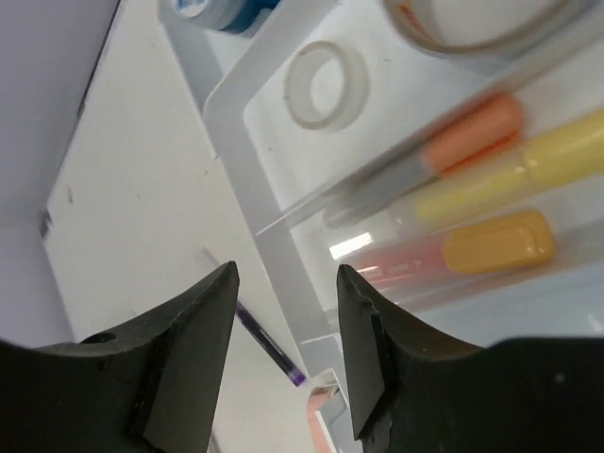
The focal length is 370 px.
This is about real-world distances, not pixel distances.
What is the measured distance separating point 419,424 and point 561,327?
0.15 metres

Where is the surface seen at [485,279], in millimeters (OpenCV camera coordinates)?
(92, 24, 184)

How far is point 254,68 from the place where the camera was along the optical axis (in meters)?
0.25

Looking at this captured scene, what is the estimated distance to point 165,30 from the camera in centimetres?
27.5

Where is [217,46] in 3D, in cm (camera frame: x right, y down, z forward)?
(-6.9, -15.2, 30.1)

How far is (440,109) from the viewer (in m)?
0.19

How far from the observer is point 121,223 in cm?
50.4

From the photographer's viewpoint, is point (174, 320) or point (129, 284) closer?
point (174, 320)

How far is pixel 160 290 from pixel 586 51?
0.45 meters

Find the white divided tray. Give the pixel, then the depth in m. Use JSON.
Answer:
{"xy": [231, 132], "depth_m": 0.280}

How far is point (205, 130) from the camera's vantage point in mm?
265

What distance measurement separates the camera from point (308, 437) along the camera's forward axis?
1.045 ft

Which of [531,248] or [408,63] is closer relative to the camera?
[531,248]

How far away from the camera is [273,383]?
338mm

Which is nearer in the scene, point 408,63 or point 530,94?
point 530,94

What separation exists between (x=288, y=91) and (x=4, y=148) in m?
0.60

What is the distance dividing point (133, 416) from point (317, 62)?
213 mm

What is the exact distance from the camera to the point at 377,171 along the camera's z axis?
0.666 ft
